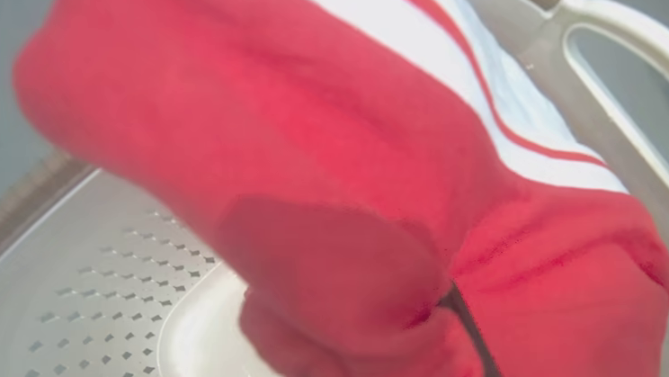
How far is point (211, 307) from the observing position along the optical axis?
0.899 feet

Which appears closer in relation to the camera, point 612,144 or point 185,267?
point 612,144

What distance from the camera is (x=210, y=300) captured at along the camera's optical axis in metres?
0.272

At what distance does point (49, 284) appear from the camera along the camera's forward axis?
181mm

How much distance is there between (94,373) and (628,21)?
25.9cm

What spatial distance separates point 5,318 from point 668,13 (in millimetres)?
439

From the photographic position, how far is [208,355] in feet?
0.915

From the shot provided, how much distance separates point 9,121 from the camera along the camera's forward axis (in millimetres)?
334

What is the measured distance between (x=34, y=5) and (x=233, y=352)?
28.0 cm

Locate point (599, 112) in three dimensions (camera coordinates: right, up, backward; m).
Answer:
(0.101, 0.030, -0.158)

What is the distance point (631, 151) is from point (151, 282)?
0.734 feet

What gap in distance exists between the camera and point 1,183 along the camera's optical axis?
327 mm

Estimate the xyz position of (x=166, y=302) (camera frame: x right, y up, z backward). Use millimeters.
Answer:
(-88, -61, -246)

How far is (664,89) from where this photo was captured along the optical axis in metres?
0.301

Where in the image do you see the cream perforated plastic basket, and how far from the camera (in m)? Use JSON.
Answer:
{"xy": [92, 317], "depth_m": 0.207}

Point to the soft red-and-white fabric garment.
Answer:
(289,139)

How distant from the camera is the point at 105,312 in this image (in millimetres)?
212
